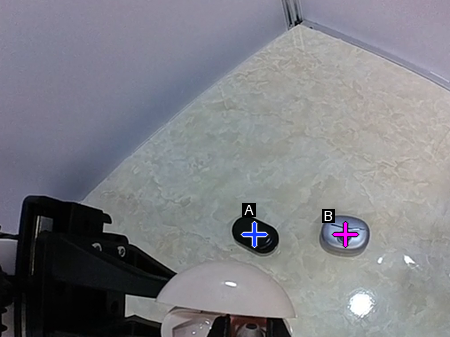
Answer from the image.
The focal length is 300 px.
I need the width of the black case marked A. 4.2 centimetres.
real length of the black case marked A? 6.6 centimetres.
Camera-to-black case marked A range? 39.1 centimetres.
